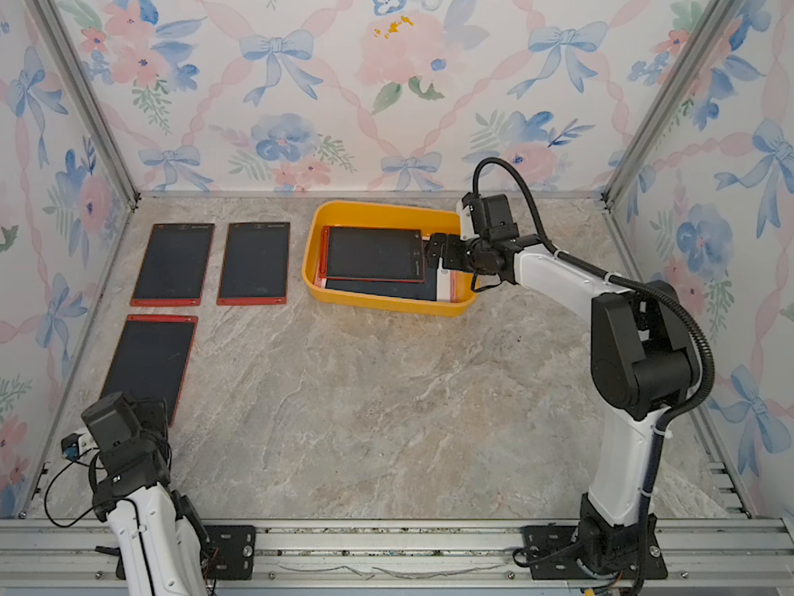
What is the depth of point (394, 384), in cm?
93.0
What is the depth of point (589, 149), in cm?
116.3
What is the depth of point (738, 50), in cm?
88.0
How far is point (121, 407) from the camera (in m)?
0.673
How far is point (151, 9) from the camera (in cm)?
91.7
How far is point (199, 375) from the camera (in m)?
0.937
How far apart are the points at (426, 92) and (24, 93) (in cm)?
75.1
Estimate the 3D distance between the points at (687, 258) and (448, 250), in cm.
50.5
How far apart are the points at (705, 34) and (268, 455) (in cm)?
108.1
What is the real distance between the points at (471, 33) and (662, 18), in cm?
35.1
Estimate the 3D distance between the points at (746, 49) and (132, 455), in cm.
116.4
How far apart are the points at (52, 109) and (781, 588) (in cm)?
142.1
